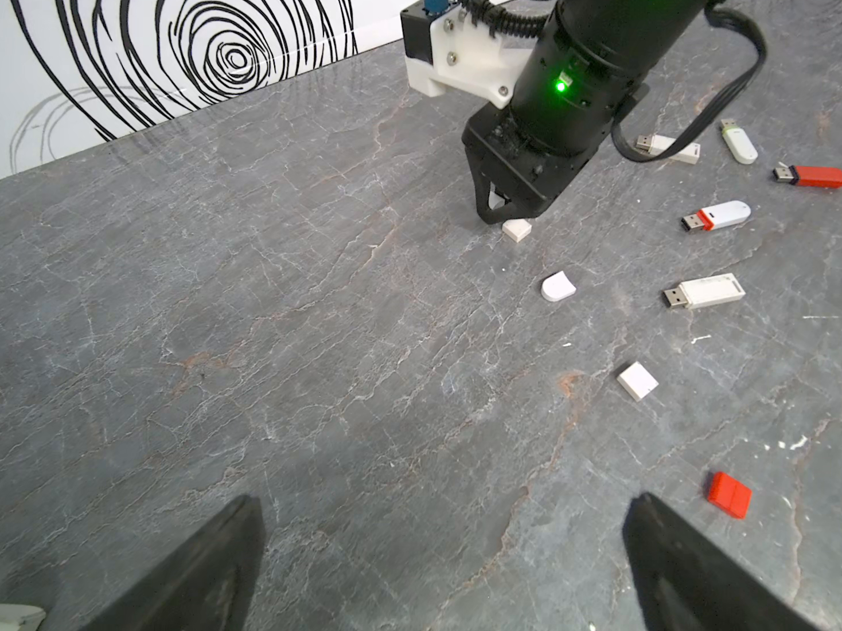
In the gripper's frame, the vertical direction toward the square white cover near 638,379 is down.
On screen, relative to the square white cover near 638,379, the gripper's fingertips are lower.
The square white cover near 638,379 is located 195 millimetres from the end effector's fingertips.
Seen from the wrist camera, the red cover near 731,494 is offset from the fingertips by 159 millimetres to the right.
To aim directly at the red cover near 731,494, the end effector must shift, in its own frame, down.
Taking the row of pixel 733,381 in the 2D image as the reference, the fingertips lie below it.
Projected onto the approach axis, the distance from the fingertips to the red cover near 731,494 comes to 80 millimetres.
